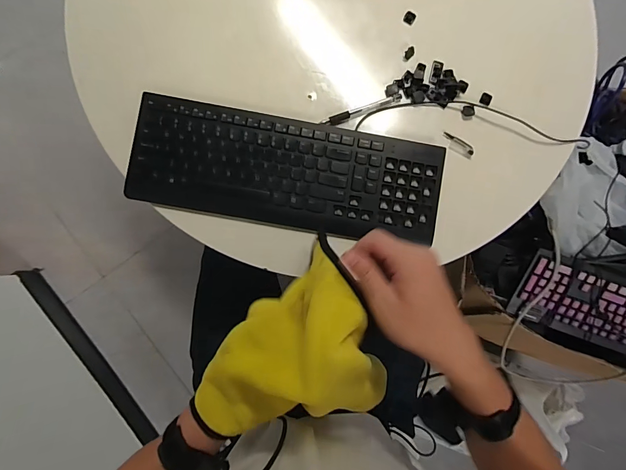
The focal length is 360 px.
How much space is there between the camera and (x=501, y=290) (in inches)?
31.21

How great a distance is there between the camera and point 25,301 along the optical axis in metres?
0.963

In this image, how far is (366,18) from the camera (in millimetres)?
544

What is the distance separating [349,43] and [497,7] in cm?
23.8

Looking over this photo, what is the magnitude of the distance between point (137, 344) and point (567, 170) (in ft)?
3.898

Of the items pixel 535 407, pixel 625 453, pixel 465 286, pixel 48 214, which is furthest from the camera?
pixel 625 453

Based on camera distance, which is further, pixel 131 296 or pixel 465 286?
pixel 131 296

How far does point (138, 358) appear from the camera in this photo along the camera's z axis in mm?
1115

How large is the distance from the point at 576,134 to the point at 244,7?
52.6 centimetres

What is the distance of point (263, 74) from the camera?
510mm

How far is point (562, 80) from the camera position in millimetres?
551

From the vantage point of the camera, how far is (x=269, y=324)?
1.291 feet

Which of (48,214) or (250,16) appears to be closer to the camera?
(250,16)

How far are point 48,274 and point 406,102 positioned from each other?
1.168m

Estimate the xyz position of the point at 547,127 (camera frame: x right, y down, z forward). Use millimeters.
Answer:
(355, -163, 550)

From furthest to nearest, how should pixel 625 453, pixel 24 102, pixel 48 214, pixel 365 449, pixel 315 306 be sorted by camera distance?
pixel 625 453 > pixel 24 102 > pixel 48 214 > pixel 365 449 > pixel 315 306

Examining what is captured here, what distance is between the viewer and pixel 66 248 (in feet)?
3.714

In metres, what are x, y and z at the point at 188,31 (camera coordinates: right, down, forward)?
(-0.175, -0.285, 0.509)

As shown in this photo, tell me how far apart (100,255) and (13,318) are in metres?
0.281

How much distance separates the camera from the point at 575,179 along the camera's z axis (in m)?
0.646

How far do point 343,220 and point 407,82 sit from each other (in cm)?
22.5

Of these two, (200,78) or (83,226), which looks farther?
(83,226)

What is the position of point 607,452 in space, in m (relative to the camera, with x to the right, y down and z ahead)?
(1.257, 0.928, 1.550)
